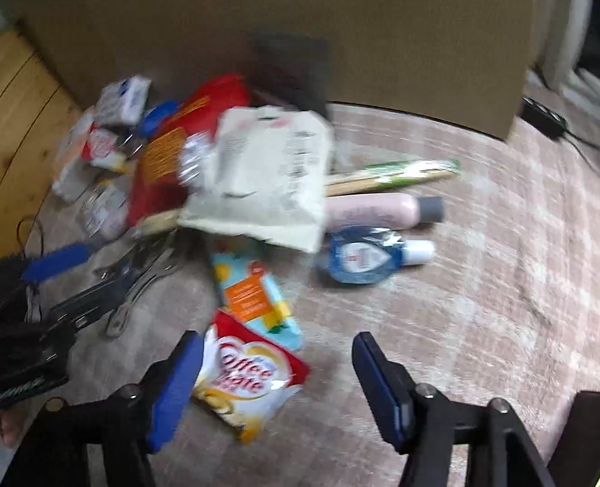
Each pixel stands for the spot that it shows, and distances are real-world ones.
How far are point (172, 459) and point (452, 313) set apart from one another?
0.667 feet

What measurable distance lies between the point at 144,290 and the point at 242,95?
0.166 metres

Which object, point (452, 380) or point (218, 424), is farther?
point (218, 424)

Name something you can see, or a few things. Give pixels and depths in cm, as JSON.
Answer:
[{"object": "fruit-print packet", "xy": [253, 296], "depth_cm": 15.3}, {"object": "Coffee mate sachet", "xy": [246, 380], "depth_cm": 13.4}, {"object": "torn white paper bag", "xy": [262, 178], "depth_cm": 14.4}, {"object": "blue sanitizer bottle", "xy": [367, 255], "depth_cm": 14.3}]

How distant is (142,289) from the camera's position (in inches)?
7.43

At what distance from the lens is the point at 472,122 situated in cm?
16.8

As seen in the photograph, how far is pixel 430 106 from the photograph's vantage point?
17.7 cm

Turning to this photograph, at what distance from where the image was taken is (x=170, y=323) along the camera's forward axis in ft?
0.567

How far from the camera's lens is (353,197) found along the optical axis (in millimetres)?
151

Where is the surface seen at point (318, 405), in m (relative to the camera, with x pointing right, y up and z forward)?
(0.012, -0.087, 0.133)

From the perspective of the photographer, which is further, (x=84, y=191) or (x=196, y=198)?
(x=84, y=191)

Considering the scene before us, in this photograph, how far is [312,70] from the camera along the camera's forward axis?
16.2cm

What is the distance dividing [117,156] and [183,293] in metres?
0.186

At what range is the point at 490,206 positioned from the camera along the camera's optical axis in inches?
5.76

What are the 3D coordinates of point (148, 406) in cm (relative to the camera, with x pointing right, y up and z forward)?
(-4.2, -4.6, 6.1)

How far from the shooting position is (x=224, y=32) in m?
0.180

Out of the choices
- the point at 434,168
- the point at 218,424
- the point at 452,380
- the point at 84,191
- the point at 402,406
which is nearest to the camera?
the point at 402,406

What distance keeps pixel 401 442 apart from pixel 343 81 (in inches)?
8.83
